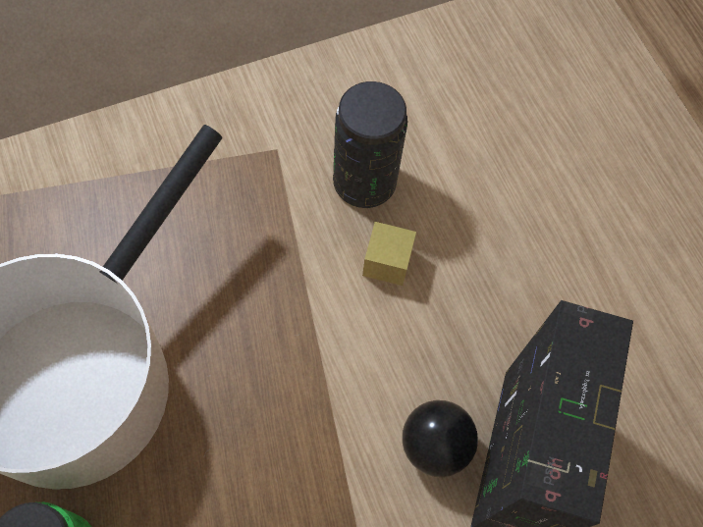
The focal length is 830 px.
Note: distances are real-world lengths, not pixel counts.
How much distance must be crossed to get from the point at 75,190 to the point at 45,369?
207 millimetres

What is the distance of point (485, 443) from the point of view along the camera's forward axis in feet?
2.73

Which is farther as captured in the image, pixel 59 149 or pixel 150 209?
pixel 59 149

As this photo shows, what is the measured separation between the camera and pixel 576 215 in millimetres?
938

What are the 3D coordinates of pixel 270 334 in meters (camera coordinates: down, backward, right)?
(0.074, -0.867, -0.085)

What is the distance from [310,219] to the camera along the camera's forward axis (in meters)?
0.92

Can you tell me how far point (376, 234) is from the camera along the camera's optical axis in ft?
2.85

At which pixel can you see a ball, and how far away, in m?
[440,438], 0.760 m

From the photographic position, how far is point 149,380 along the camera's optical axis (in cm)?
74.0

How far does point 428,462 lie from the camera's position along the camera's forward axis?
76.6cm

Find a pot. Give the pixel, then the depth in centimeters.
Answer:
[66, 356], 84.5 centimeters

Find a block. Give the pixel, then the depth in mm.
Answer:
(389, 253), 861 mm

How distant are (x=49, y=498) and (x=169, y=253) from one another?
27.4 cm

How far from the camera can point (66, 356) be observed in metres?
0.84

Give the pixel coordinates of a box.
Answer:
(555,429)

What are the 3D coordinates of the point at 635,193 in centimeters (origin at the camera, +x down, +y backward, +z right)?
(-8.0, -95.2, 32.6)

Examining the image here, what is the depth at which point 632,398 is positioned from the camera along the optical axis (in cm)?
85.6

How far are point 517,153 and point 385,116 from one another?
229mm

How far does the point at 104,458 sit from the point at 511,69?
2.120 ft
